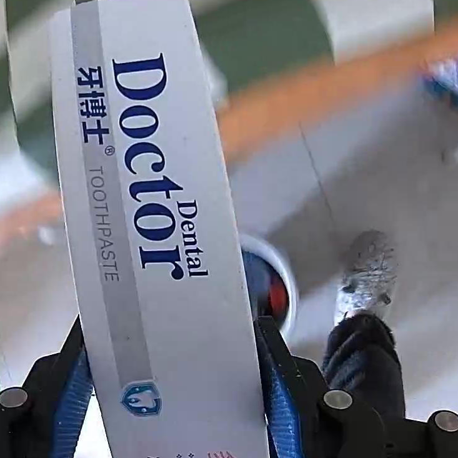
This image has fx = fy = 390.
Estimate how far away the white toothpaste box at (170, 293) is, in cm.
10.4
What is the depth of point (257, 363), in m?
0.099
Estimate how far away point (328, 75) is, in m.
0.207
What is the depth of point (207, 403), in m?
0.098
